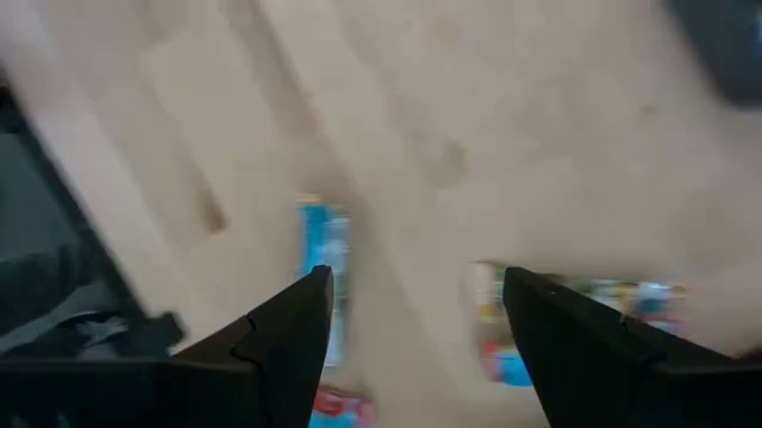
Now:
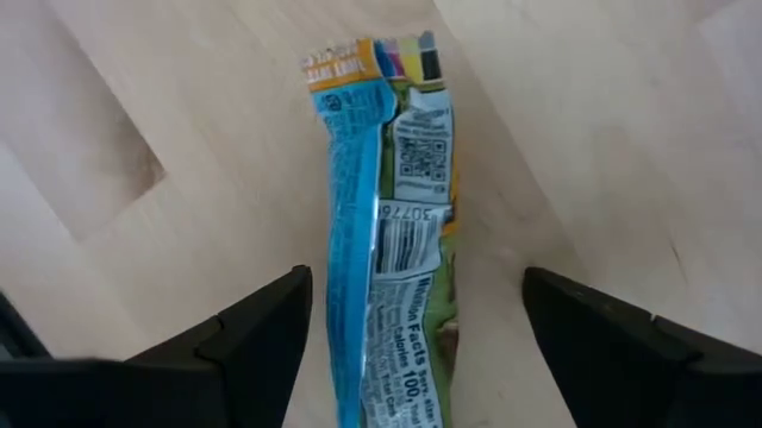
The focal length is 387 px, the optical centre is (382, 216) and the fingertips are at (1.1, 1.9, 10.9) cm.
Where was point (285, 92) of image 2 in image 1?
[286, 202]
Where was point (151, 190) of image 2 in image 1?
[222, 232]
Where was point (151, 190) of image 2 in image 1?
[222, 232]
